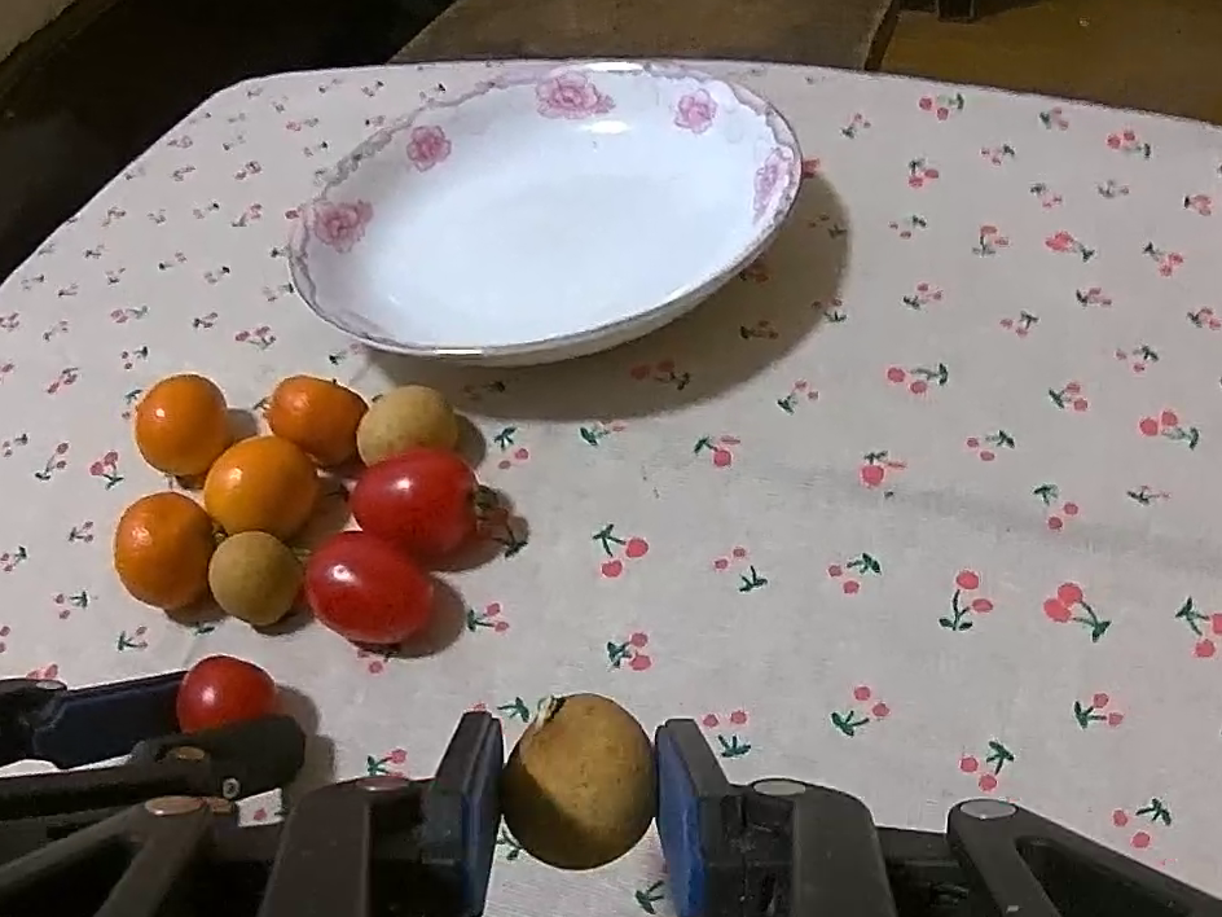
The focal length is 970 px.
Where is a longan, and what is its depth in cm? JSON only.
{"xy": [577, 781], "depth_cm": 12.7}
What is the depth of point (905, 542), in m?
0.25
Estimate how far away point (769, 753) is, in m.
0.23
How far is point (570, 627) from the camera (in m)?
0.26
